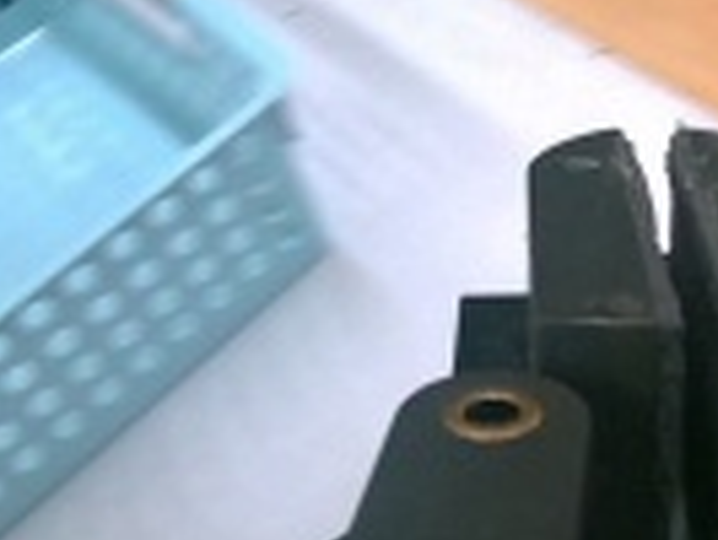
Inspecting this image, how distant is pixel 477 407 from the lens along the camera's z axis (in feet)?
0.253

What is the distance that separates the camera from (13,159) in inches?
19.42

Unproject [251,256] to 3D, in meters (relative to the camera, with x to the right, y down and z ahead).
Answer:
(-0.033, -0.004, 0.397)

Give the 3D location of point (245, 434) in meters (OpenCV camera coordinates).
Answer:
(-0.034, 0.053, 0.391)

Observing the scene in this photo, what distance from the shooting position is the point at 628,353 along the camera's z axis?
81mm

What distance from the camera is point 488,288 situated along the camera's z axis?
15.65 inches

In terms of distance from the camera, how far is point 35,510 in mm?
396

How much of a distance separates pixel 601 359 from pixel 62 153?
43.0 cm

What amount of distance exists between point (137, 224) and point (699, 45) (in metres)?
0.240

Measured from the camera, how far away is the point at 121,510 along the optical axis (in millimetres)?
388

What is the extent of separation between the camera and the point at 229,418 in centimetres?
39.7

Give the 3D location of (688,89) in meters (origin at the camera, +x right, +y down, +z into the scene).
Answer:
(0.130, -0.071, 0.449)

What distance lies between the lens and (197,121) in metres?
0.462

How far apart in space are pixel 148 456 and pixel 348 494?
0.070m

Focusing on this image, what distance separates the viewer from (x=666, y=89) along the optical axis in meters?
0.427

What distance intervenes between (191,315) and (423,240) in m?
0.083

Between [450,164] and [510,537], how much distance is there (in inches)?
14.74
